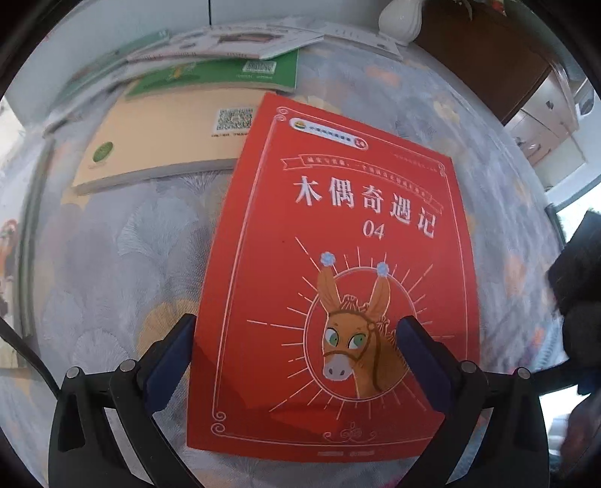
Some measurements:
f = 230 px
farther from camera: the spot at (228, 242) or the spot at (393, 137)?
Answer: the spot at (393, 137)
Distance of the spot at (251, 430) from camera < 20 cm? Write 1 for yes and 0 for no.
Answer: 1
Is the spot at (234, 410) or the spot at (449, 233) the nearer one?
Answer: the spot at (234, 410)
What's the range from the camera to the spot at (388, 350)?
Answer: 10.4 cm
